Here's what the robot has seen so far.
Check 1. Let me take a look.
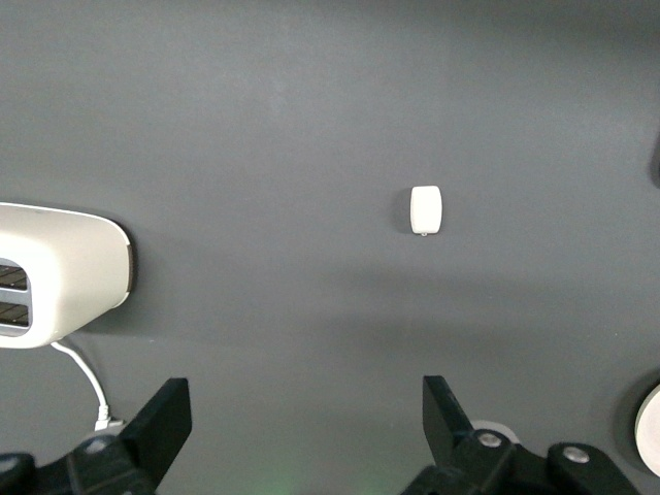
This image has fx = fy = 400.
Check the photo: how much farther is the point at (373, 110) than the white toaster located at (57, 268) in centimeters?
around 9.7 cm
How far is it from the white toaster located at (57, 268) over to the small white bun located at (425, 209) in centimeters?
around 42.6 cm
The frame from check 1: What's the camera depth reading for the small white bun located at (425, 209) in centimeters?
around 51.4 cm
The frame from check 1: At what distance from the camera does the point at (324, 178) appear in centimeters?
around 53.4 cm
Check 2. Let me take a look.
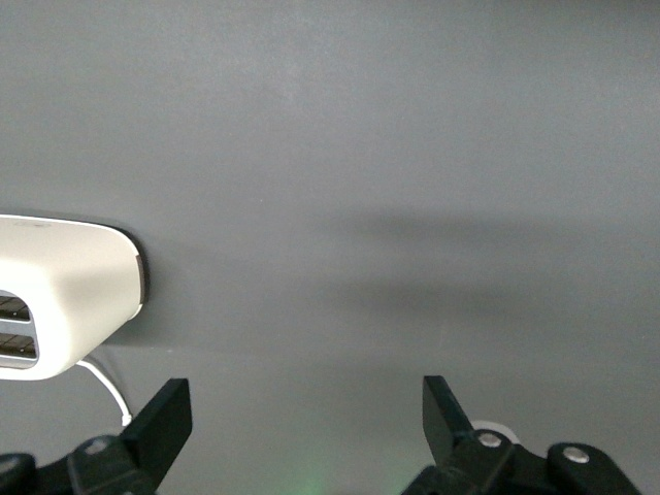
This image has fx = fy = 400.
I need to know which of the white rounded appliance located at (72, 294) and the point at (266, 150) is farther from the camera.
the point at (266, 150)
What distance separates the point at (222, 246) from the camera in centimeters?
around 51.1 cm
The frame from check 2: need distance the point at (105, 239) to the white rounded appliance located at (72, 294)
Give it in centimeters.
around 10.3 cm
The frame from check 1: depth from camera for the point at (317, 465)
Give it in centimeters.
around 63.5 cm
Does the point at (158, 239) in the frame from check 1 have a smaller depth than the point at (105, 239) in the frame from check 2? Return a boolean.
false
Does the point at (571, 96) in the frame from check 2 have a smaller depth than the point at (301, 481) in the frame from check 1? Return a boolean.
true
